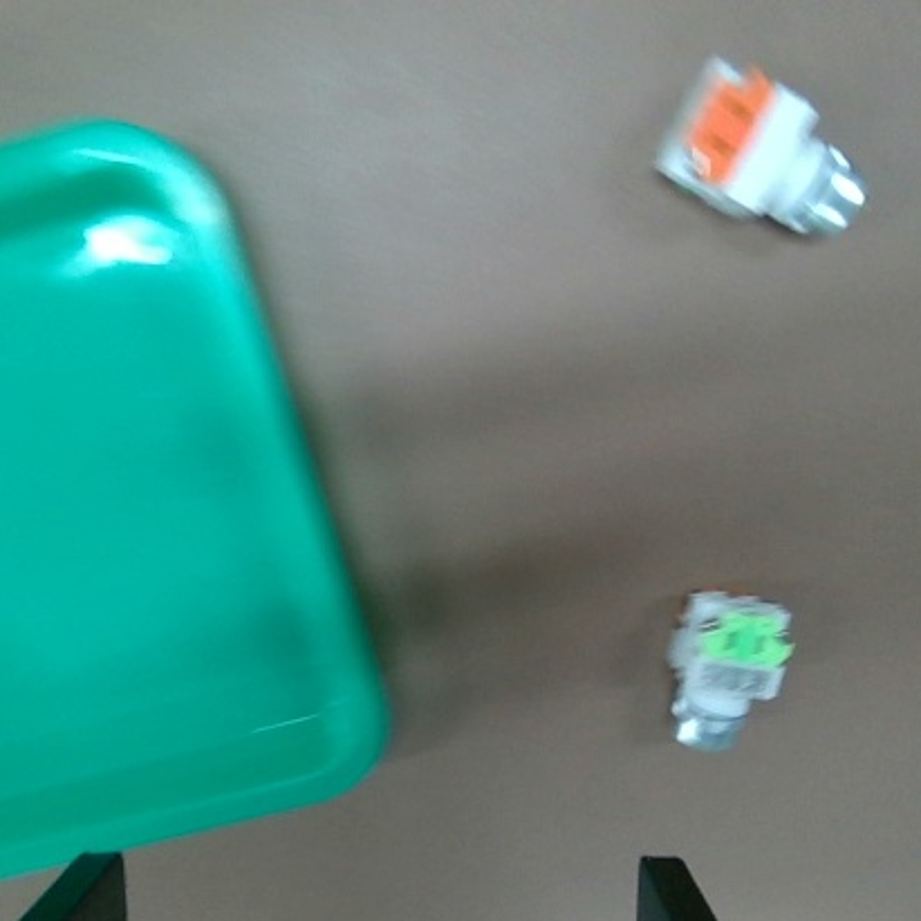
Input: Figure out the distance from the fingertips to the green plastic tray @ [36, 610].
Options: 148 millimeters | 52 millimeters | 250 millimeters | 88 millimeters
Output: 250 millimeters
